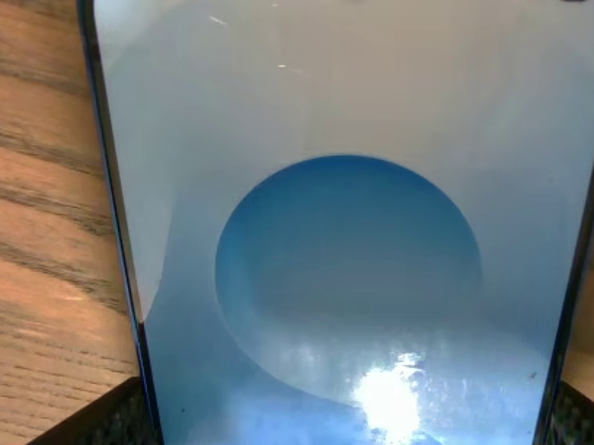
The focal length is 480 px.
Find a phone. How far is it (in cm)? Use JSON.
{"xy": [358, 122], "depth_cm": 6.8}
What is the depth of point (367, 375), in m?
0.08
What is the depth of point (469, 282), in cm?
7.7
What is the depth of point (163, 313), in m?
0.08
